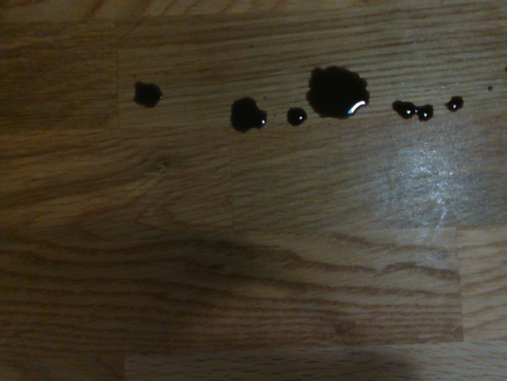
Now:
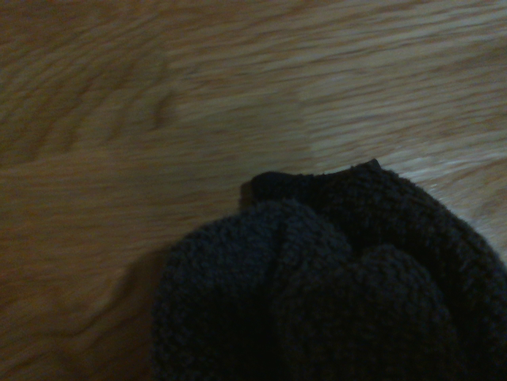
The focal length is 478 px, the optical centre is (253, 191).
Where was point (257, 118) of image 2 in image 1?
out of view
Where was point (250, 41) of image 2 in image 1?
out of view
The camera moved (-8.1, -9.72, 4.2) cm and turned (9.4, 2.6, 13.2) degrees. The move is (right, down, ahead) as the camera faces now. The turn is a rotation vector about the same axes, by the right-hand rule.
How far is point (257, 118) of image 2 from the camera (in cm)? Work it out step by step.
In image 1: out of view, so can't triangulate
Depth by eye ≈ 19.7 cm
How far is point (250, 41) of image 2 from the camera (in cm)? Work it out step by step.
In image 1: out of view, so can't triangulate
Depth by eye ≈ 20.4 cm
